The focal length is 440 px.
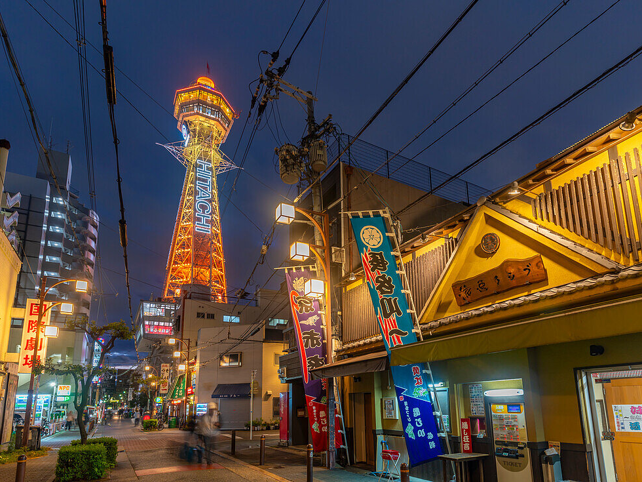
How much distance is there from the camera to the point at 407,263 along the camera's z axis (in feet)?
42.9

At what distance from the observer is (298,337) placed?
45.9 feet

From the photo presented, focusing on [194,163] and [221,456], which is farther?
[194,163]

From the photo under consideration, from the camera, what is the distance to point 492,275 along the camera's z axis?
9599mm

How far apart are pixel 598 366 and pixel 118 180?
36.9ft

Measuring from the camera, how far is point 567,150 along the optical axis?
8344mm

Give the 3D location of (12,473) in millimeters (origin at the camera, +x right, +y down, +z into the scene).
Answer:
(-9167, 6898, 13359)

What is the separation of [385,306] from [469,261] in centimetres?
225

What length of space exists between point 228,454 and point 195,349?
101 ft

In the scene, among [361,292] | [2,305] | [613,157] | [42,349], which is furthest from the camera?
[42,349]

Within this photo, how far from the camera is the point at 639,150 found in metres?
7.21

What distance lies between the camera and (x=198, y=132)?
77.0m

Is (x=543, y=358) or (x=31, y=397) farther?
(x=31, y=397)

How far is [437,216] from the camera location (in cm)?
2087

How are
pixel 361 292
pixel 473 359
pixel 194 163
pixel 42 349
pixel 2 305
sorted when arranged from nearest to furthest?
pixel 473 359
pixel 361 292
pixel 2 305
pixel 42 349
pixel 194 163

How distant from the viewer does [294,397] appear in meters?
21.3

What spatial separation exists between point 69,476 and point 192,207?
62.3 metres

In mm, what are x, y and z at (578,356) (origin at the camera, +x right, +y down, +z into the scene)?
(4532, 2026, 7760)

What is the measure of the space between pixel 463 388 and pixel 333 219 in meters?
9.70

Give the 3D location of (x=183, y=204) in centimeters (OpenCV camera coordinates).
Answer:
(-2203, -577, 7143)

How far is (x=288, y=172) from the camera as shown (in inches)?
712

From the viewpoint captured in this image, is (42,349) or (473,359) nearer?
(473,359)

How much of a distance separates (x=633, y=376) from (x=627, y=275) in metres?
1.88
